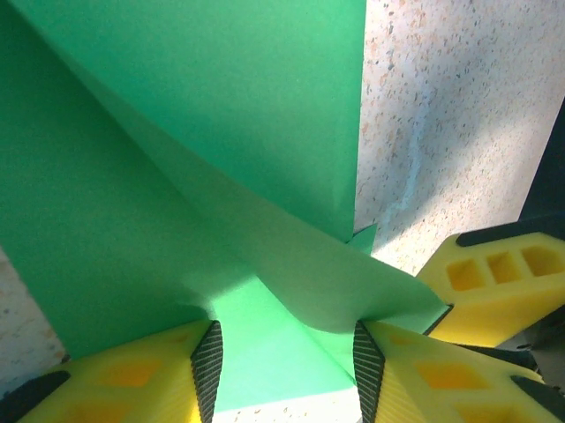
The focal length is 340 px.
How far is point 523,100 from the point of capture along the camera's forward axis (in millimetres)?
273

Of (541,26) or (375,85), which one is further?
(541,26)

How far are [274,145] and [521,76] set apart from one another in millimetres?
246

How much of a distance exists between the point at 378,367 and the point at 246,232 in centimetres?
4.1

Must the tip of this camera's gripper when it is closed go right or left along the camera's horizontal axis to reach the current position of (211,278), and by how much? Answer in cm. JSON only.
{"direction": "left", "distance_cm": 1.9}

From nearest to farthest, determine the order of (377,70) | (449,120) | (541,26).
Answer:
(377,70) → (449,120) → (541,26)

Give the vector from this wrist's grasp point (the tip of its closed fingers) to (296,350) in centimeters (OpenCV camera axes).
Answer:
(0.4, 2.0, 4.0)

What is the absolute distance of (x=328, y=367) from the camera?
0.16 metres

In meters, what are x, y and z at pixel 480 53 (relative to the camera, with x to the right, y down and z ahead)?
(0.100, -0.079, 0.171)

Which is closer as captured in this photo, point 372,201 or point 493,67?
point 372,201

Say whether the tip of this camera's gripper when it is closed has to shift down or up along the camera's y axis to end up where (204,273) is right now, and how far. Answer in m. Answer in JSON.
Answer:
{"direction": "up", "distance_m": 0.019}

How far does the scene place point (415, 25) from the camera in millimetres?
118

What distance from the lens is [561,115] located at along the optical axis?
0.49 metres

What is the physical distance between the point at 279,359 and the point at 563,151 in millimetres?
579

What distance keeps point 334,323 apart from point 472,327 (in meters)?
0.05

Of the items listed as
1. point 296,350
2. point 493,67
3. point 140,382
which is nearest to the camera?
point 140,382

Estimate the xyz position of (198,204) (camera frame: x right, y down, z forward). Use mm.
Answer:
(-18, -2, 75)

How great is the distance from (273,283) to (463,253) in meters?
0.07

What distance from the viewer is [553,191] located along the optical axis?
524 millimetres

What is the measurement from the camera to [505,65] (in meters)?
0.21

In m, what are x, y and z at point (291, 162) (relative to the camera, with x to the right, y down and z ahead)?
(0.003, -0.013, 0.095)

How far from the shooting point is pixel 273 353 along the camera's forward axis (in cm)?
12.2

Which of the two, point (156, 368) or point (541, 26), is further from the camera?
point (541, 26)

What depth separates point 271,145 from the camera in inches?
3.44

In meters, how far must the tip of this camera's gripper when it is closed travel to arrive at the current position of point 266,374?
0.04

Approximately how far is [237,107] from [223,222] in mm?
26

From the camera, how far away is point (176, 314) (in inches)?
3.28
